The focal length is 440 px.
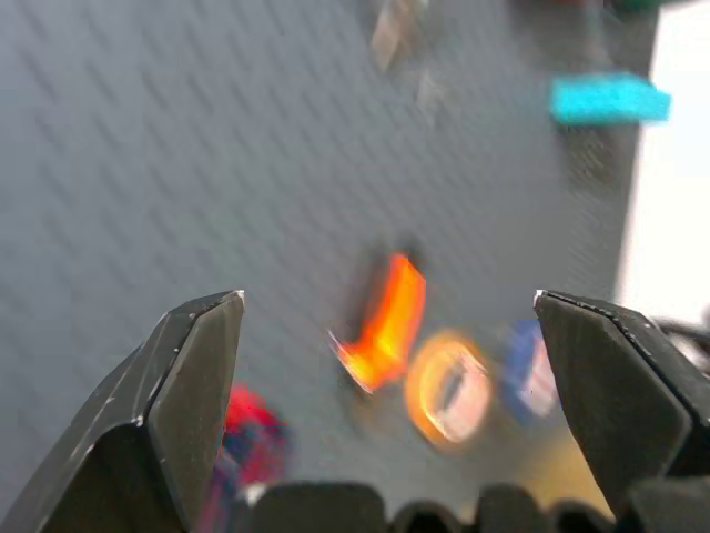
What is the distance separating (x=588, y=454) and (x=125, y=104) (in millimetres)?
249

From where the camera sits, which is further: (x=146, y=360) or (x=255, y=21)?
(x=255, y=21)

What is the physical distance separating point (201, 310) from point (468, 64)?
1.227 feet

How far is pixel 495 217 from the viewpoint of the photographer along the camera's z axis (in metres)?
0.435

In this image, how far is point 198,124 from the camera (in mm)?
248

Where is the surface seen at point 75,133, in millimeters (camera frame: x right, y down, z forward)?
(-139, -67, 216)

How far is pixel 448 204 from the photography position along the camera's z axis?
1.271 ft

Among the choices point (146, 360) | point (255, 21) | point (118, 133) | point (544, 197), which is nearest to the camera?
point (146, 360)

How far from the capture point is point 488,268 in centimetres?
44.3

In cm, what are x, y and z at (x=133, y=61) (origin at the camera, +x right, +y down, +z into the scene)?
(-11.5, -10.8, 22.5)

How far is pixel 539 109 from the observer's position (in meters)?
0.460

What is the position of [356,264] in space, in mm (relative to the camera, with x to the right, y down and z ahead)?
(1, -3, 331)

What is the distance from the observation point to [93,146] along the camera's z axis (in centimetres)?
22.1

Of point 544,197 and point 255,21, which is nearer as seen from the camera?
point 255,21

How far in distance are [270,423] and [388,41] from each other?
29.1cm

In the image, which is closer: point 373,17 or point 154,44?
point 154,44

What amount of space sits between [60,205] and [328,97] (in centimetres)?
17.5

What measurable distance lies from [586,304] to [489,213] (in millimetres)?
353

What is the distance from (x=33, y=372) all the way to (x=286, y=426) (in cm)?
16.3

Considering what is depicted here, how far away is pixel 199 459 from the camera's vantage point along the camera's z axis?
0.075 meters

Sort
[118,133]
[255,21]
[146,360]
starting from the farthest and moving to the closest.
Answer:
1. [255,21]
2. [118,133]
3. [146,360]

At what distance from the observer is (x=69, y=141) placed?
0.215 m

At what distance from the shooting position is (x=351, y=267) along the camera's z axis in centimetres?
32.8
